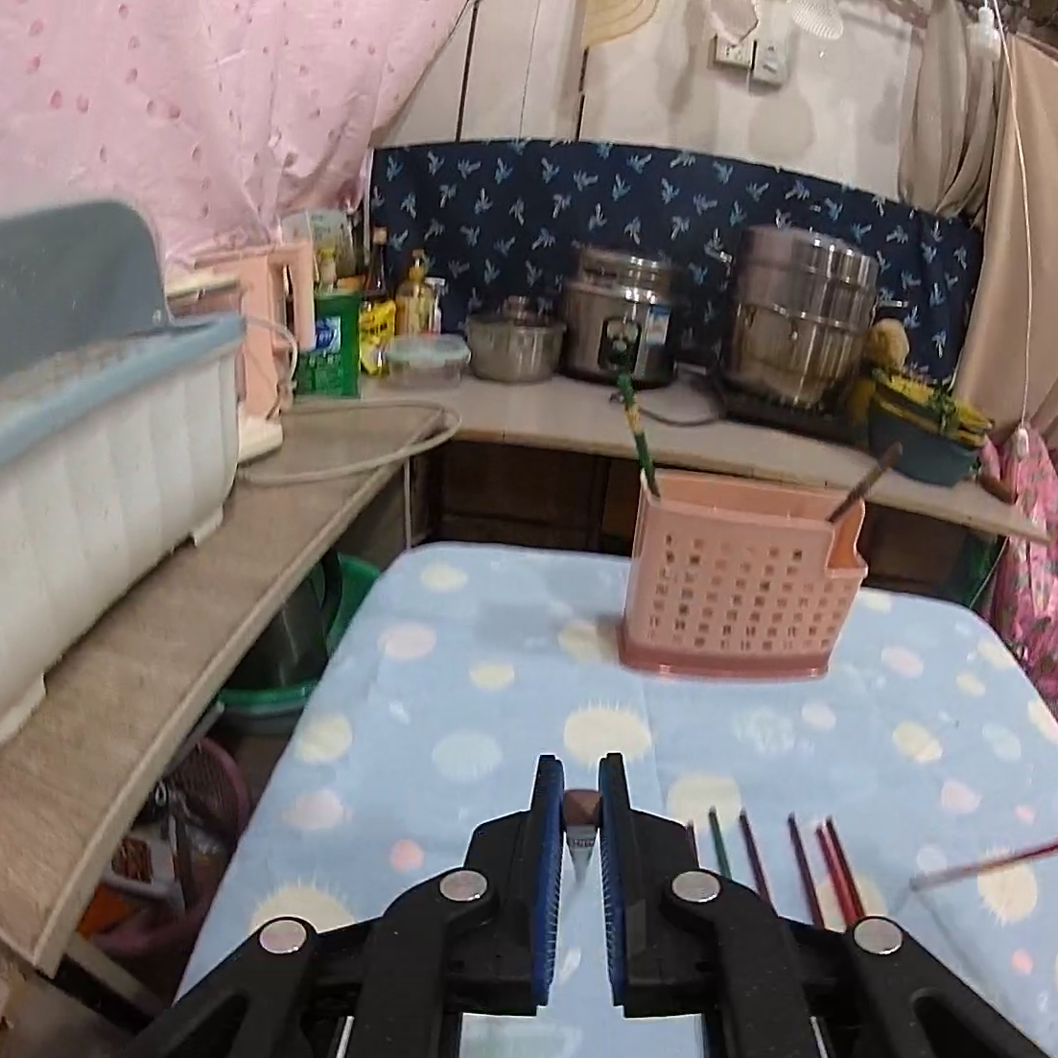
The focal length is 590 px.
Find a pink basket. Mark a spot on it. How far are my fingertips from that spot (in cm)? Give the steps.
Where the fingertips would meet: at (579, 771), depth ≈ 13.1 cm
Pink basket: at (746, 581), depth ≈ 42.0 cm
Forward = object depth - fingertip depth = 42.0 - 13.1 = 28.9 cm
Right of the fingertips ≈ 12.2 cm
Down from the fingertips ≈ -6.1 cm
Straight-line distance = √(forward² + right² + down²) = √(28.9² + 12.2² + (-6.1)²) = 32.0 cm
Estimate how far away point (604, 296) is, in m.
0.955
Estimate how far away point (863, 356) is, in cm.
102.0
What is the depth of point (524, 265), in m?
1.175
